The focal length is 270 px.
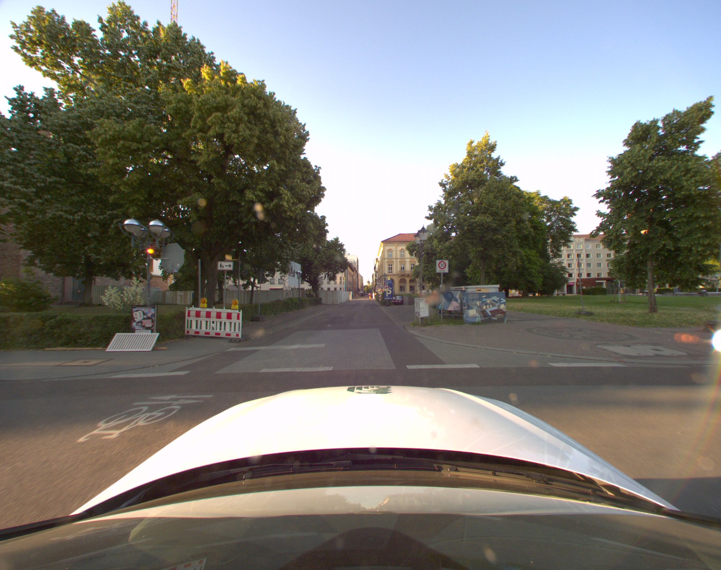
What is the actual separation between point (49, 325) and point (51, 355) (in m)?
1.43

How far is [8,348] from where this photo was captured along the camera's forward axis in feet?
25.6

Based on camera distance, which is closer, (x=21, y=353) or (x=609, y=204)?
(x=21, y=353)

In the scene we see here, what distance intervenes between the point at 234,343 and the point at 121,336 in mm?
3001

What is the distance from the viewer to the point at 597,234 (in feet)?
49.0

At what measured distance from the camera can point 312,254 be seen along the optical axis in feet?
111

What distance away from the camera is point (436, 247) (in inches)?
1745

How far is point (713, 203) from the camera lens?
35.0 feet

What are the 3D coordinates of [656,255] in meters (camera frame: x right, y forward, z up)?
(15.23, 14.13, 1.44)

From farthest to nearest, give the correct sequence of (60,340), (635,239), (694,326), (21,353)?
(635,239)
(694,326)
(60,340)
(21,353)

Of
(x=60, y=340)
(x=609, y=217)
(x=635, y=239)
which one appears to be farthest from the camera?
(x=609, y=217)

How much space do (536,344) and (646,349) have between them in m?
2.40

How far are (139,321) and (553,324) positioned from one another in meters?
15.0

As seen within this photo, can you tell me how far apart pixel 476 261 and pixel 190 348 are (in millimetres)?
27034

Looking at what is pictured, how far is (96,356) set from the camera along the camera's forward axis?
22.9 ft

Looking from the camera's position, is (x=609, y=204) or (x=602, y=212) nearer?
(x=609, y=204)

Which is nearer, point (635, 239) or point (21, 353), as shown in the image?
point (21, 353)

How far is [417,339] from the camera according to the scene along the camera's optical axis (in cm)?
910

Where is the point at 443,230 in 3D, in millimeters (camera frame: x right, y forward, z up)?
(6994, 24236, 4741)

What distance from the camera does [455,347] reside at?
7546mm

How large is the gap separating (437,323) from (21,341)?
14082mm

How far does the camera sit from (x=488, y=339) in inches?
343

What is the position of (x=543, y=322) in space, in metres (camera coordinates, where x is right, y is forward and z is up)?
(8.22, 12.43, -1.77)
